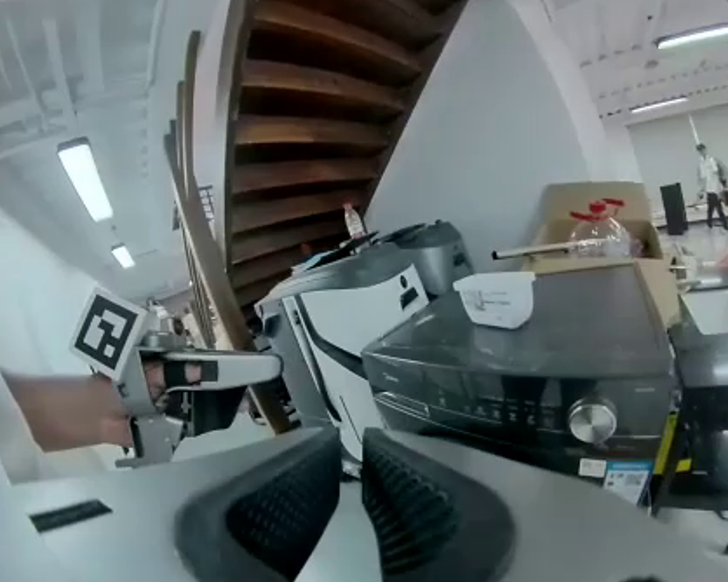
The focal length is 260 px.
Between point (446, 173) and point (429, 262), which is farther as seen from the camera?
point (446, 173)

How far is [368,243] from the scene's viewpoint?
3.372ft

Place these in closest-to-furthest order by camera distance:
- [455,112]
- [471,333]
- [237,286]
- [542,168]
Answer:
[471,333] < [542,168] < [455,112] < [237,286]

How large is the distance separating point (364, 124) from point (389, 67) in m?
0.422

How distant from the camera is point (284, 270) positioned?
215.0cm

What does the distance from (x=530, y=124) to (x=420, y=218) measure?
96.3 cm

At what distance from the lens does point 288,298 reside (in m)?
0.985

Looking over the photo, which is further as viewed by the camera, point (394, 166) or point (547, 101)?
point (394, 166)

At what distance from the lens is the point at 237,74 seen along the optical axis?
0.842 metres

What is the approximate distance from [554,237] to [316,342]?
128.6 cm

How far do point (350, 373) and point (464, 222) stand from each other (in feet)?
4.406

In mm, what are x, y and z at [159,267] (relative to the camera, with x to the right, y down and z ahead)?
(-3282, -412, 3568)

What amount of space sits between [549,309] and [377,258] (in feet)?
1.934

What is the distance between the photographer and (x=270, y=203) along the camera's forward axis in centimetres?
167.5

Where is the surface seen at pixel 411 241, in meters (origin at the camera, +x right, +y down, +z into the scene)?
(0.267, -0.278, 1.444)

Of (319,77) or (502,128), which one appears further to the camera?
(502,128)

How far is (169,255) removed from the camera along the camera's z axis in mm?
3551

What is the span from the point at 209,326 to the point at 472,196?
2.931 m

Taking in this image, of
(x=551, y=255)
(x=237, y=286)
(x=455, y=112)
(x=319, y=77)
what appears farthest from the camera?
(x=237, y=286)

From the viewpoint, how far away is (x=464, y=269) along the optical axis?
1536 millimetres

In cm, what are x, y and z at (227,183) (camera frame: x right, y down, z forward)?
(-69.9, -55.9, 121.2)

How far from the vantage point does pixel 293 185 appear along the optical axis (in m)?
1.570

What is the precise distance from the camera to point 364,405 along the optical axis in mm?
919
